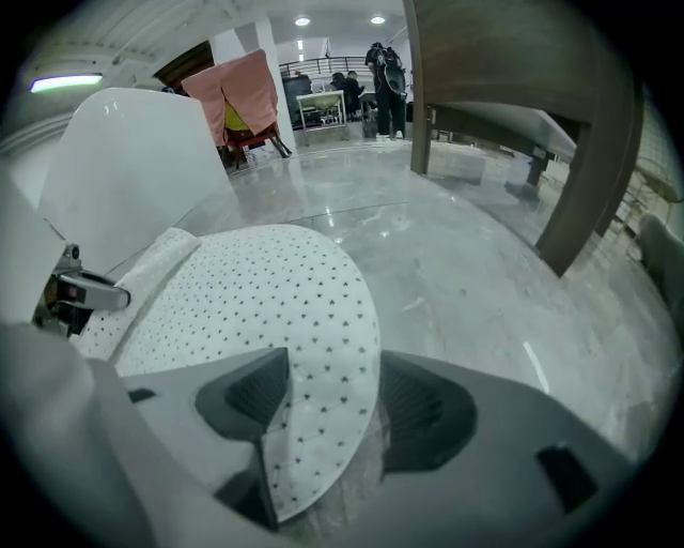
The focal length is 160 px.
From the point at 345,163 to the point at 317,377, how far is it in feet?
2.28

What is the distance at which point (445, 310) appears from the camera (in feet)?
0.38

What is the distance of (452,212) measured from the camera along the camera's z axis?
0.731 ft

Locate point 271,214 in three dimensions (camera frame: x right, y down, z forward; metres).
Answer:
(-0.122, -0.117, 0.297)

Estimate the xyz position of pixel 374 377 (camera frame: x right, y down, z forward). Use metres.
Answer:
(0.028, 0.070, 0.097)

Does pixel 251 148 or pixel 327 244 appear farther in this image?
pixel 251 148

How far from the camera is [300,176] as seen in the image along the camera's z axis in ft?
1.63

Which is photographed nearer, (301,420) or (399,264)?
(301,420)

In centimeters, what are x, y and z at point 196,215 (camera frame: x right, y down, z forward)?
(-47.8, -20.2, 44.2)

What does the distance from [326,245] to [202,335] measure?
0.538 feet

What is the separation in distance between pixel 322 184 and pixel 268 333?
386 millimetres

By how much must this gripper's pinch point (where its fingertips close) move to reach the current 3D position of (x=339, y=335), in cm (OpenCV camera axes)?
(1.1, -0.6, 1.1)

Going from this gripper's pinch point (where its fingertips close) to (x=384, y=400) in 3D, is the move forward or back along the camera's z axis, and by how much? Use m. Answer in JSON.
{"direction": "back", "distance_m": 0.024}

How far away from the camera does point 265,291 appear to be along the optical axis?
15.0cm

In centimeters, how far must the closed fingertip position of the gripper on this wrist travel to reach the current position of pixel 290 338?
3.1

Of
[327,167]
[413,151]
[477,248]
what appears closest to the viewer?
[477,248]

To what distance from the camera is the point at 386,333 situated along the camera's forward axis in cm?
11.4

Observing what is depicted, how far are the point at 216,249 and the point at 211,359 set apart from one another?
173 millimetres

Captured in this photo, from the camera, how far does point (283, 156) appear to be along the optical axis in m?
1.09

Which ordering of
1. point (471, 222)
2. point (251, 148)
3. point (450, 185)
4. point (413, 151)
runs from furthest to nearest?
point (251, 148) → point (413, 151) → point (450, 185) → point (471, 222)

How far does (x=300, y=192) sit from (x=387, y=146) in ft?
3.38

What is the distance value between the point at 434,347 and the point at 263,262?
0.19 meters

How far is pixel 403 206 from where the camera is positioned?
0.822ft

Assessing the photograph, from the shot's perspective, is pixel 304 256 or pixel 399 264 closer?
pixel 399 264

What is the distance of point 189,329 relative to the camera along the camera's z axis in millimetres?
129

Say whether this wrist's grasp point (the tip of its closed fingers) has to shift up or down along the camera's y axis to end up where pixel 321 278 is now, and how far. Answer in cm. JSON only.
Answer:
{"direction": "up", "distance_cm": 4.8}

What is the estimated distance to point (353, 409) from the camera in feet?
0.28
